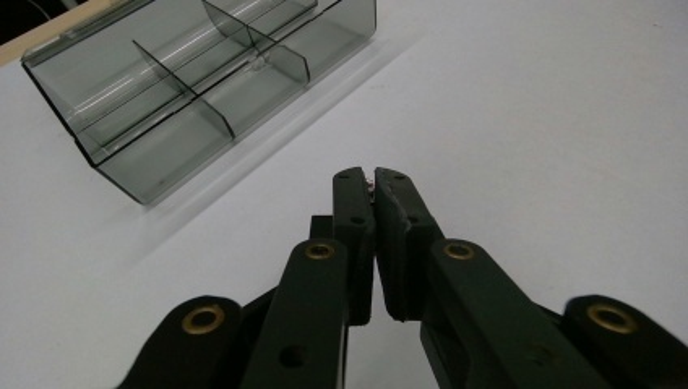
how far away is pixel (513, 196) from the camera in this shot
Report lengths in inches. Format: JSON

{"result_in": 6.5}

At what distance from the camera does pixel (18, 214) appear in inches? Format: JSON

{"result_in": 8.0}

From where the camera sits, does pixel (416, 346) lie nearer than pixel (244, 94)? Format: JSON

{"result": true}

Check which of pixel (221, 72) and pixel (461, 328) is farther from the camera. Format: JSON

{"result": "pixel (221, 72)"}

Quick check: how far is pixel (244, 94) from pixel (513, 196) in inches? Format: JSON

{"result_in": 6.2}

